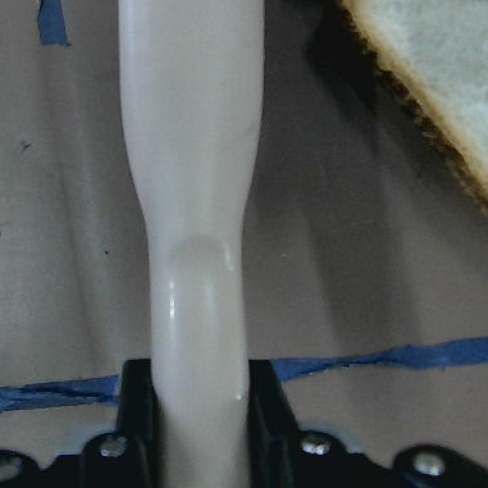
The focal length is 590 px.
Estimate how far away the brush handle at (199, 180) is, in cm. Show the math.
True size ≈ 2.9 cm
Opposite edges: (133, 180), (250, 180)
Size in the image = 250 - 133 = 117 px
Distance = focal length * true size / size in the image = 590 * 2.9 / 117 = 14.6 cm
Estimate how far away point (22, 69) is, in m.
0.230
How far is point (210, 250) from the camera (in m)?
0.139
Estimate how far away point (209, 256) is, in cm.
13.8
